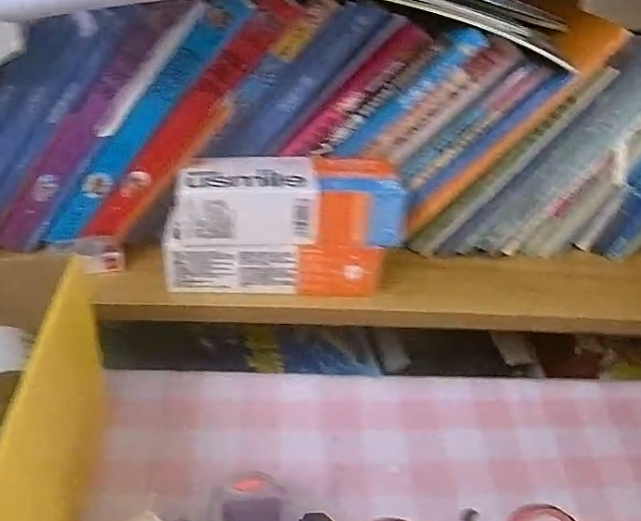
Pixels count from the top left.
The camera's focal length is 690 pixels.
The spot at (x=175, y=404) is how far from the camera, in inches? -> 17.3 in or so.
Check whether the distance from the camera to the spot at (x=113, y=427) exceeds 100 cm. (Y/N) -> N
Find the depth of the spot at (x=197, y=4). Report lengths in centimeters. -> Close to 42.7 cm.
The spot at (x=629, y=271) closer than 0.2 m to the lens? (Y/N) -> N
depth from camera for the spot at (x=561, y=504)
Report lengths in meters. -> I'd say 0.390 m.
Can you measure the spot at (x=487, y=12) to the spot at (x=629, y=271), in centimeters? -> It comes to 23.5 cm.
